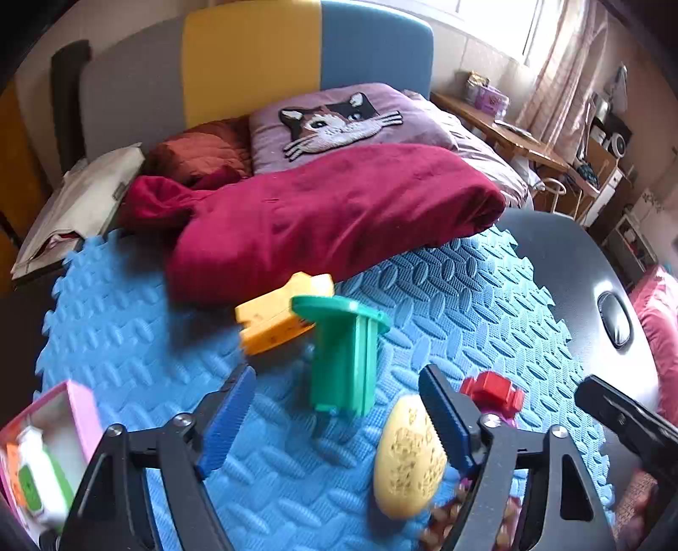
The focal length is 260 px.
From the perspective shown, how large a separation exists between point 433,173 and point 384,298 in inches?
5.03

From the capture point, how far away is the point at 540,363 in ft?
0.598

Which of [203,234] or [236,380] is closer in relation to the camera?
[236,380]

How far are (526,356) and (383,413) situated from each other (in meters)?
0.147

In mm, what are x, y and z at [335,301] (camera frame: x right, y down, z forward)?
(0, 3, 127)

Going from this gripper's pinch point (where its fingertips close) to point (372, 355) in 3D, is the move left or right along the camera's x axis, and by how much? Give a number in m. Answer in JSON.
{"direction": "right", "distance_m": 0.020}

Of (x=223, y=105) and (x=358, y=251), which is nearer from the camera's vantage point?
(x=358, y=251)

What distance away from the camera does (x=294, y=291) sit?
0.535 feet

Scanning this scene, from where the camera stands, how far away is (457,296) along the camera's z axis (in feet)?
0.695

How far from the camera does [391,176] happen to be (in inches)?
8.44

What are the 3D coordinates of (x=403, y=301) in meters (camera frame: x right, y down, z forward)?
(0.053, 0.005, 0.201)

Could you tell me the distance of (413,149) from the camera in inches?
9.56

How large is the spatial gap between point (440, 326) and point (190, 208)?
22.4 centimetres

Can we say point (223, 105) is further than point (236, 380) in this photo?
Yes

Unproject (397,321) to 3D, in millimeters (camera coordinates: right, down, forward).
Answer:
(46, 19, 191)

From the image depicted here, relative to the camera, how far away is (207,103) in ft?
1.601

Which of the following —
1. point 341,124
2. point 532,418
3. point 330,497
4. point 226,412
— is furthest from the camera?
point 341,124

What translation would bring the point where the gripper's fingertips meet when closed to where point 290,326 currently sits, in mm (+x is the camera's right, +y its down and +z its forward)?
(-28, -16, 28)

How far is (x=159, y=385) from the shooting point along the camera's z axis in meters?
0.142

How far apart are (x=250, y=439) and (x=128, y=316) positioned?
0.468 ft

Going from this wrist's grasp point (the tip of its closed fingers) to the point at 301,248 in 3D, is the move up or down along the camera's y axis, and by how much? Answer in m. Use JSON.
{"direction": "up", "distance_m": 0.068}

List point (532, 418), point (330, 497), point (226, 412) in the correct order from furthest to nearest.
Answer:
point (532, 418) → point (330, 497) → point (226, 412)

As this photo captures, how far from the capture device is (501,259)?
25.0cm

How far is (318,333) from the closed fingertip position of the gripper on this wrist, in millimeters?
22

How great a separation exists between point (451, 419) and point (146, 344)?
0.200 metres

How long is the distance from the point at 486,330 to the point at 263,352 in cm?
18.0

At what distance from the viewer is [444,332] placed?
0.626 feet
